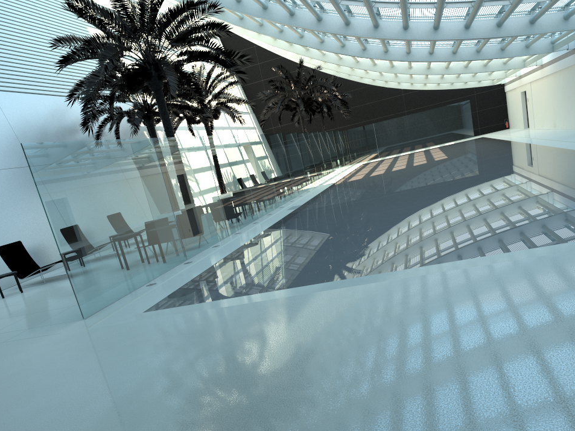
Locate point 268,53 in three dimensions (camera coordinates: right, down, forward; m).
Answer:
(-1.51, -12.46, 44.51)

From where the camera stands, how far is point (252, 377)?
417 cm

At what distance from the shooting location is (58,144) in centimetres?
845

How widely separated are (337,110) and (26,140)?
29395 mm

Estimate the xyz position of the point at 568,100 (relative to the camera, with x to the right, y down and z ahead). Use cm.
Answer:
(1258, -502, 2479)

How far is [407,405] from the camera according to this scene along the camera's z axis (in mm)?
3149

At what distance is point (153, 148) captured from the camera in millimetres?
11415

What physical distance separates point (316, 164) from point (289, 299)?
22517 mm

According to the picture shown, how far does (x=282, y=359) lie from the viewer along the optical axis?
4420mm

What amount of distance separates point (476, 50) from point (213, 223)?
15.5 metres

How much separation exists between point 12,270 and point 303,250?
8.28m

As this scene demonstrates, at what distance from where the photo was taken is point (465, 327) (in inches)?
166

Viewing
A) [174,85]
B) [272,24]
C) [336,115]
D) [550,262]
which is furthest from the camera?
[336,115]

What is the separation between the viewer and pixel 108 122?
21187 mm

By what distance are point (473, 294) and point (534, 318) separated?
0.94m

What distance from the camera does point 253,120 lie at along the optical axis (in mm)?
44240

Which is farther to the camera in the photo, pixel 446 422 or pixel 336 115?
pixel 336 115

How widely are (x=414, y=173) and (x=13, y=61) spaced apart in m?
14.9

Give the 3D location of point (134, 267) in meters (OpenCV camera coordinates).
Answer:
(-2.79, 0.96, 9.63)

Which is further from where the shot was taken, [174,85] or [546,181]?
[174,85]

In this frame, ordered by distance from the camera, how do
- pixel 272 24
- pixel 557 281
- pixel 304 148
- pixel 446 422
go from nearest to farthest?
pixel 446 422
pixel 557 281
pixel 272 24
pixel 304 148

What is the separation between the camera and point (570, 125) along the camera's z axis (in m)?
24.9

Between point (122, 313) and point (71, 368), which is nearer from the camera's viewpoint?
point (71, 368)
